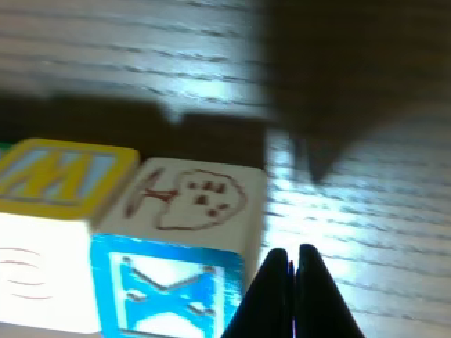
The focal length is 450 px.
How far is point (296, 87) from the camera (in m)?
0.100
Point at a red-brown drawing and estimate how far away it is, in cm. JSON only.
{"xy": [204, 200], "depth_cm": 9.6}
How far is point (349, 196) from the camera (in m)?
0.110
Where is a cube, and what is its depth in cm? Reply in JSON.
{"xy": [22, 212], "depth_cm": 8.7}
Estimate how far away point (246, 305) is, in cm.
6.8
